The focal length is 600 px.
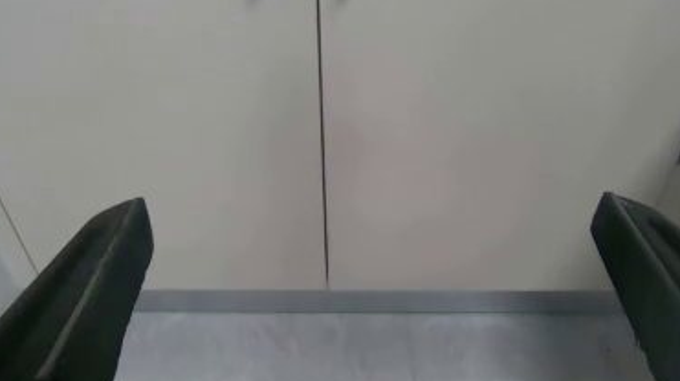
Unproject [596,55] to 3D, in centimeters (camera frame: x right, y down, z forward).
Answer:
(26.0, -13.6, 62.7)

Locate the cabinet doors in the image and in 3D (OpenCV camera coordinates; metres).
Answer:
(332, 88), at (-0.008, -0.106, 0.646)

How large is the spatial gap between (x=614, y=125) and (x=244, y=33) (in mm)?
413

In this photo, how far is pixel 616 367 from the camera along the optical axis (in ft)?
2.933

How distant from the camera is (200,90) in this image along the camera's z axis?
2.103ft

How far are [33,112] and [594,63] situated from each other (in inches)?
23.27

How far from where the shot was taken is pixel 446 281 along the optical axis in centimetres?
83.7

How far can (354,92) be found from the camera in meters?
0.648

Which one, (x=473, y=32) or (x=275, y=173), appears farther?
(x=275, y=173)

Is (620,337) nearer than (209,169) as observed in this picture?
No

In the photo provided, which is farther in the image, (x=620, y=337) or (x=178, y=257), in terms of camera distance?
(x=620, y=337)

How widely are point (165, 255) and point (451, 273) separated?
38.7 centimetres

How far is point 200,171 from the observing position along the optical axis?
0.707 m

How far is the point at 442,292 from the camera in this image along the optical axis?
0.923 metres

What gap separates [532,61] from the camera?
0.630 m

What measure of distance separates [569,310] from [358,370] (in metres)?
0.358

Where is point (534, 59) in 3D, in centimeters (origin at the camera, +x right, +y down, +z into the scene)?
(19.7, -13.2, 62.9)

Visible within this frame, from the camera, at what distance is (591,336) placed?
0.936 m
